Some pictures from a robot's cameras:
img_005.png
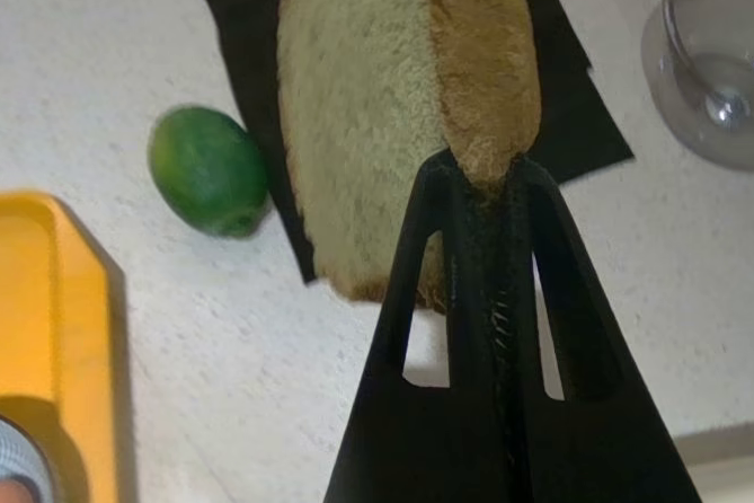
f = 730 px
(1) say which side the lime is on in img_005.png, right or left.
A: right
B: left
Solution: B
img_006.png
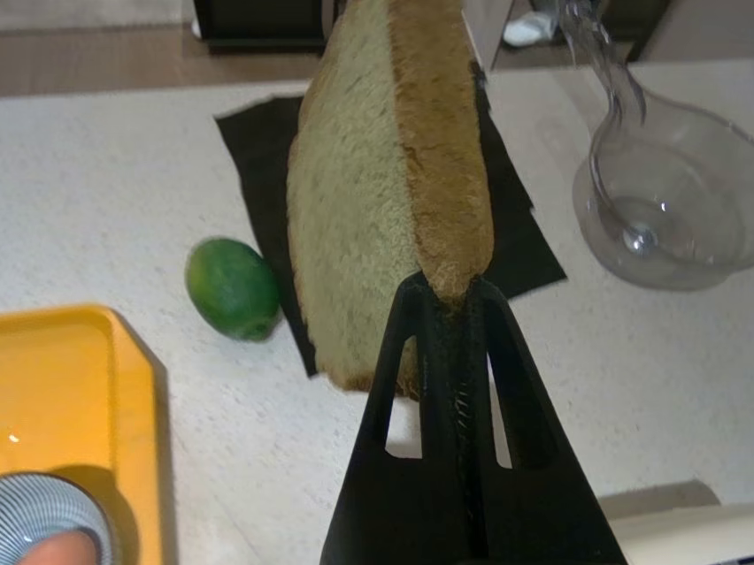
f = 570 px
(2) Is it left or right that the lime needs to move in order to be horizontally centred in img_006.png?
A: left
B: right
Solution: B
